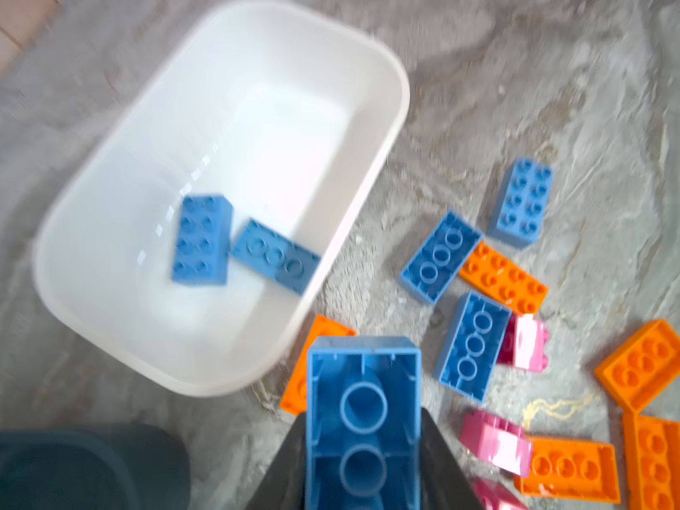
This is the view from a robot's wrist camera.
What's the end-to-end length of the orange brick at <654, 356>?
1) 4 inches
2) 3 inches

2) 3 inches

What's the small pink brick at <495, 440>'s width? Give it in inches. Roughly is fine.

1 inch.

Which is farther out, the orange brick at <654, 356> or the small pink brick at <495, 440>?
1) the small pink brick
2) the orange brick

2) the orange brick

